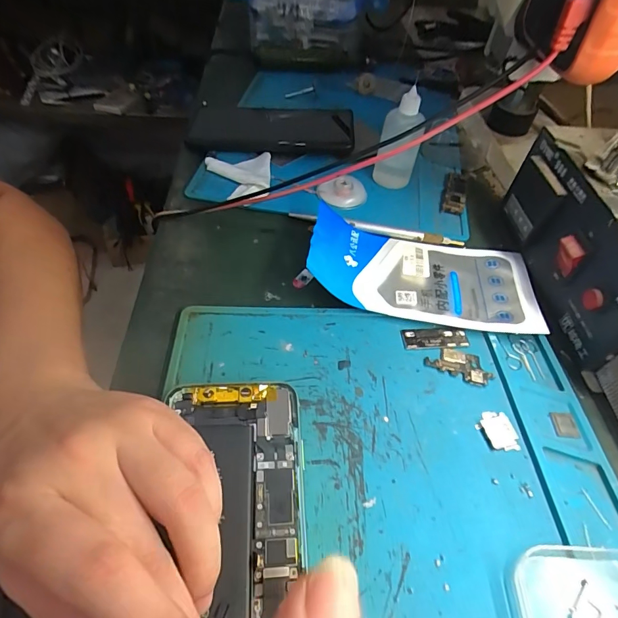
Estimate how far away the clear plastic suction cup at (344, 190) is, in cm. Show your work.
Edges: (316, 192), (366, 192)
Actual size ≈ 4.4 cm
Size in pixels = 366 - 316 = 50 px
Focal length ≈ 400 px
Distance = focal length · actual size / size in pixels = 400 · 4.4 / 50 = 35.2 cm
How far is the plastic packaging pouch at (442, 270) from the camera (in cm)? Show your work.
Edges: (305, 260), (546, 323)
Actual size ≈ 18.1 cm
Size in pixels = √((546 - 305)² + (323 - 260)²) = 249 px
Distance = focal length · actual size / size in pixels = 400 · 18.1 / 249 = 29.1 cm
